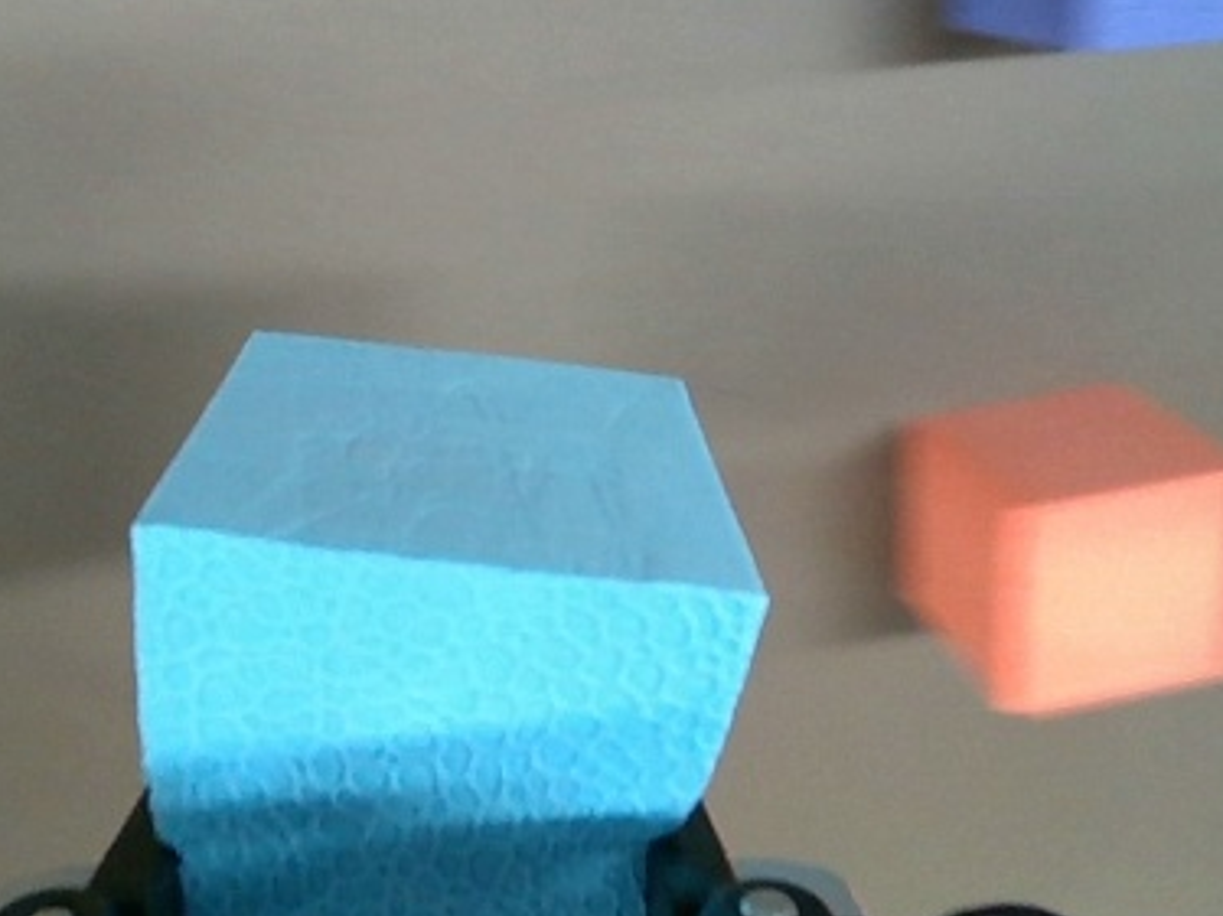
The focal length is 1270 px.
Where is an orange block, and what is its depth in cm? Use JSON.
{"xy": [1077, 539], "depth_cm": 30.6}
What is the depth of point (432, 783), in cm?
12.2
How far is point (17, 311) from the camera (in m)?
0.310
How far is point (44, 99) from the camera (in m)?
0.294
